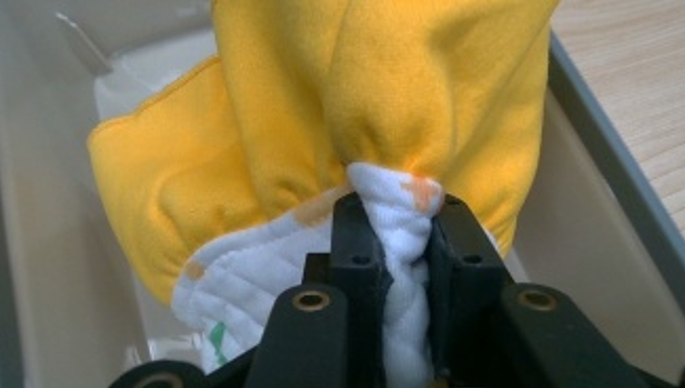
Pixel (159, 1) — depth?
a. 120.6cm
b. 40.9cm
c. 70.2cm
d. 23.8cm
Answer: d.
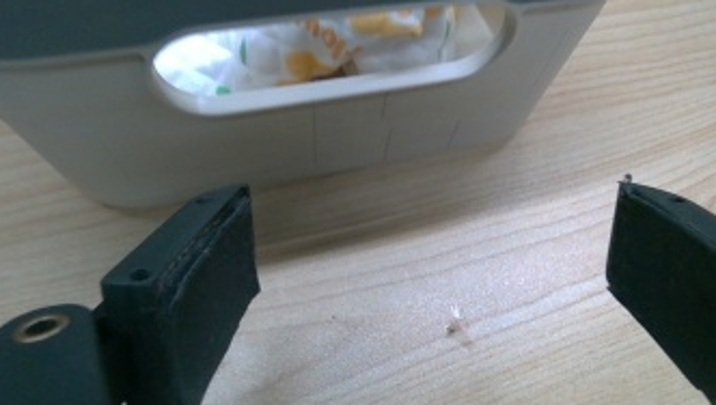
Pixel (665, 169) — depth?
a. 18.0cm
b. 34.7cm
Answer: a.
